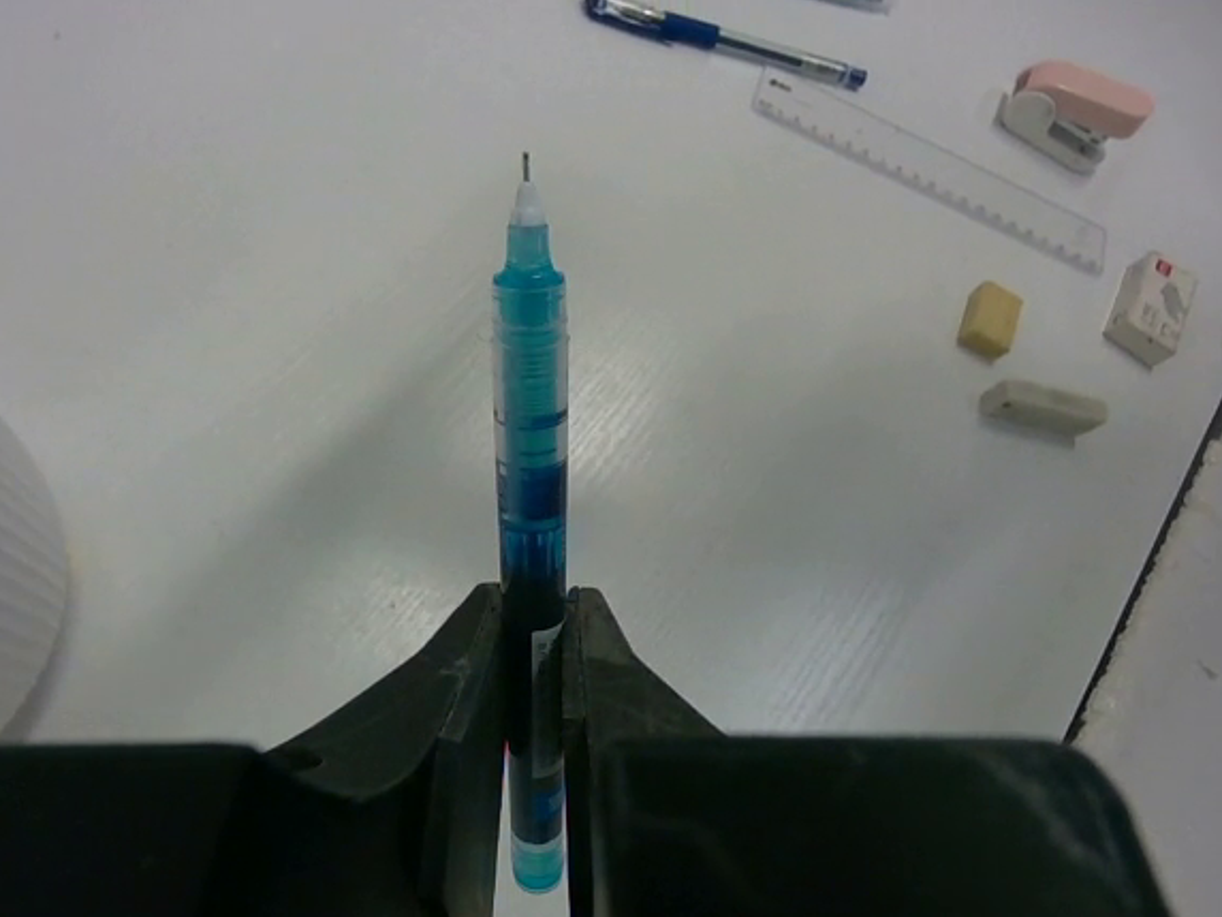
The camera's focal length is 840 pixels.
Q1. What's the minimum gripper opening that fits around the white eraser @ (1156, 289), in centimetres? Round it. Number only.
A1. 3

Q2. What's the z-distance of the pen @ (669, 26) from the camera, in centimetres? Round it. Number only.
A2. 41

Q3. Quick one: depth of the white eraser @ (1156, 289), in centimetres? Round it. Number only.
A3. 43

